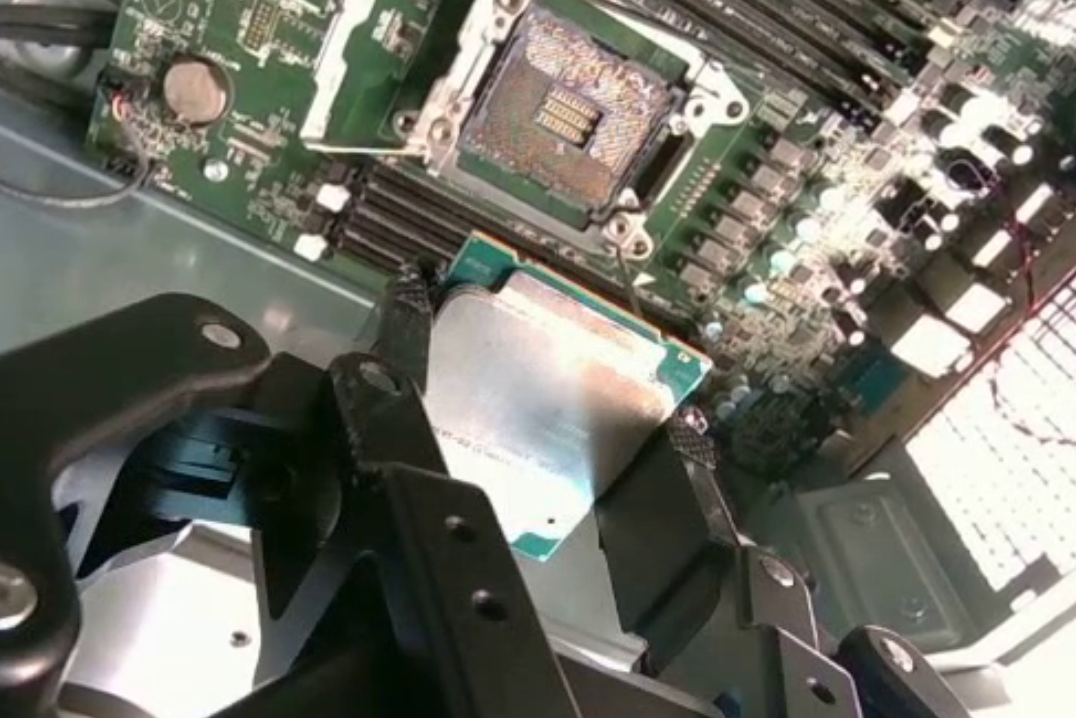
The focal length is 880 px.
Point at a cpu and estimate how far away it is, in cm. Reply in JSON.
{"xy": [555, 414], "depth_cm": 15.4}
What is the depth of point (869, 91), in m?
0.281
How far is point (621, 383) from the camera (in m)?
0.154
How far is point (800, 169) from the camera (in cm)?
30.0
